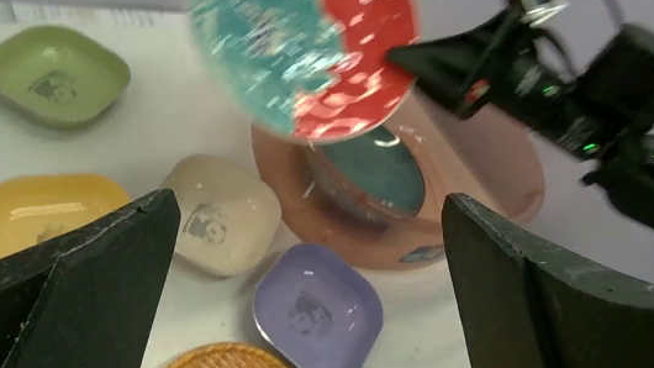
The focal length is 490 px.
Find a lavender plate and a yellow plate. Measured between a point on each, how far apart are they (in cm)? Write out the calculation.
Lavender plate: at (316, 309), depth ≈ 57.3 cm
Yellow plate: at (28, 210), depth ≈ 48.8 cm
Difference in the image plane ≈ 31.8 cm
Depth difference = 57.3 - 48.8 = 8.5 cm
Distance = √(difference in the image plane² + depth difference²) = √(31.8² + 8.5²) = 32.9 cm
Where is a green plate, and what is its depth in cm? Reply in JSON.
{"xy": [51, 69], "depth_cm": 61.5}
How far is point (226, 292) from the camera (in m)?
0.54
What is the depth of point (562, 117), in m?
0.42
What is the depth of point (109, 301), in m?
0.10
